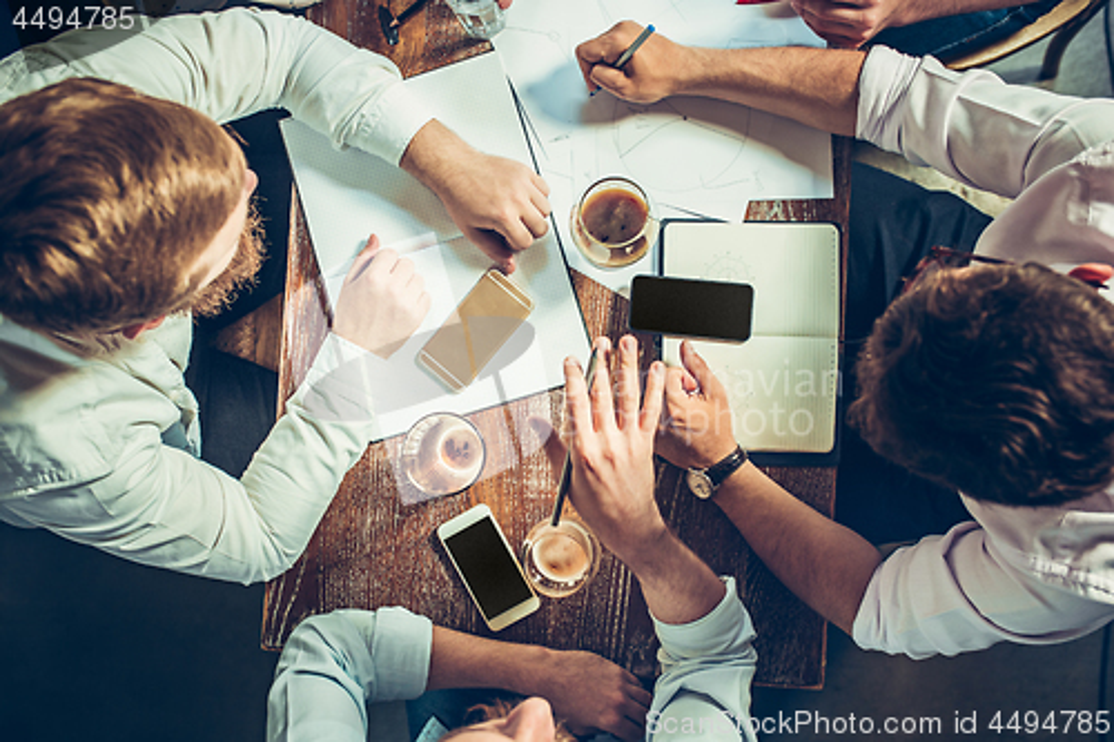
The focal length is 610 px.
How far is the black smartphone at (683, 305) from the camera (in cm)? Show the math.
Edges: (629, 303), (752, 314)
Actual size across the view ≈ 19.3 cm
Size in pixels = √((752 − 629)² + (314 − 303)²) = 123 px
Distance from the camera = focal length × actual size / size in pixels = 610 × 19.3 / 123 = 95.7 cm
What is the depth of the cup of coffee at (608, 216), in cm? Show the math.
Edges: (612, 175), (612, 268)
Actual size across the view ≈ 15.0 cm
Size in pixels = 268 − 175 = 93 px
Distance from the camera = focal length × actual size / size in pixels = 610 × 15.0 / 93 = 98.4 cm
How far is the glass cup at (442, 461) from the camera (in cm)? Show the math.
Edges: (399, 455), (486, 455)
Actual size across the view ≈ 13.9 cm
Size in pixels = 486 − 399 = 87 px
Distance from the camera = focal length × actual size / size in pixels = 610 × 13.9 / 87 = 97.5 cm
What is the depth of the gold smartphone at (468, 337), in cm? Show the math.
Edges: (515, 284), (436, 377)
Actual size across the view ≈ 19.8 cm
Size in pixels = √((515 − 436)² + (377 − 284)²) = 122 px
Distance from the camera = focal length × actual size / size in pixels = 610 × 19.8 / 122 = 99.0 cm
